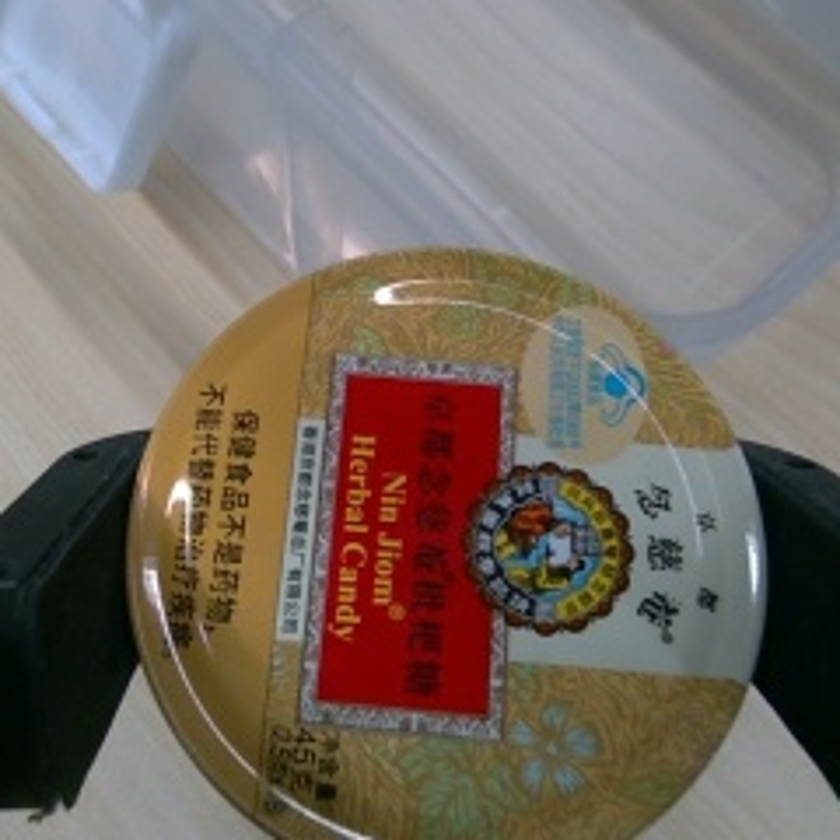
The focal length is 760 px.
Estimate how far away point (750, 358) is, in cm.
24.2
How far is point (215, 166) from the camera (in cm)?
25.6
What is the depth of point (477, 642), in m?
0.068
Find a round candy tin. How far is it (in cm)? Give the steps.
Pixel: (449, 596)
Endpoints: (131, 542), (761, 542)
Size in the image = 761 - 131 = 630 px
Real size: about 5.8 cm
Depth = focal length * real size / size in the image = 760 * 5.8 / 630 = 7.0 cm
